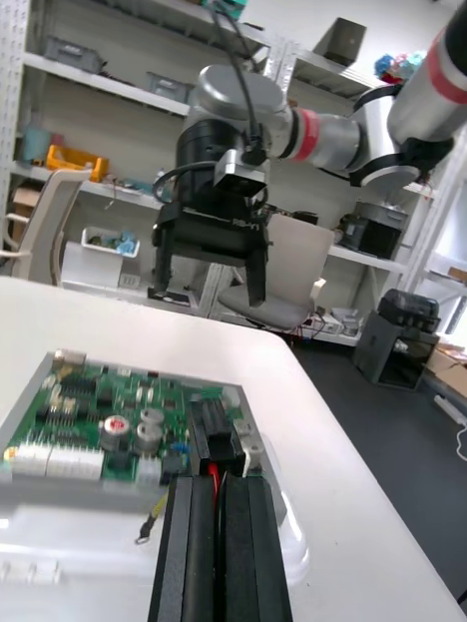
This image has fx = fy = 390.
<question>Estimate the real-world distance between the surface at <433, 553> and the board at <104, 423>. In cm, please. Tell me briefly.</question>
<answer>173 cm or so.</answer>
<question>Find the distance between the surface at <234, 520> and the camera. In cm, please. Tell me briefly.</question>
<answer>About 9 cm.</answer>
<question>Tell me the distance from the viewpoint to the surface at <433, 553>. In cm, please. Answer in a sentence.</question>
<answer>It's roughly 150 cm from the lens.</answer>
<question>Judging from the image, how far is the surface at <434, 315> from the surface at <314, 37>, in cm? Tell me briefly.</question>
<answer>Somewhere around 210 cm.</answer>
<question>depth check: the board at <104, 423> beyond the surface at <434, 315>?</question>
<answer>No.</answer>
